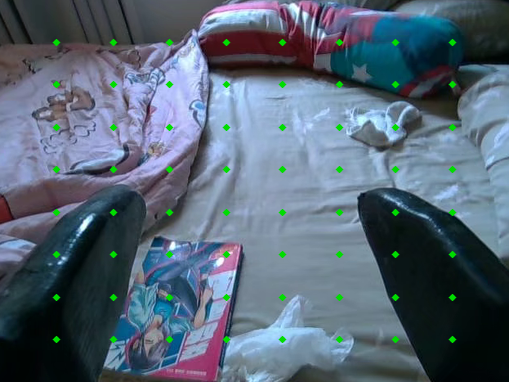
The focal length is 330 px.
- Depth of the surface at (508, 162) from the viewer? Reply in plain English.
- Somewhere near 58.6 cm.
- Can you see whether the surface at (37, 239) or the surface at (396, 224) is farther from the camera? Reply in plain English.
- The surface at (37, 239) is the farther one.
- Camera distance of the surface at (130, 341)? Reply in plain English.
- Looks like 41.6 cm.
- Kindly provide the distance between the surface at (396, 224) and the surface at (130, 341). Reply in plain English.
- 42.5 cm
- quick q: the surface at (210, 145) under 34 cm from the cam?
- No.
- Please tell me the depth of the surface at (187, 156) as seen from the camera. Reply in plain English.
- About 68.3 cm from the camera.
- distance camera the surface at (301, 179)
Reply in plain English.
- Looks like 68.6 cm.
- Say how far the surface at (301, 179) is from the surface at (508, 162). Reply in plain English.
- Looks like 36.9 cm.
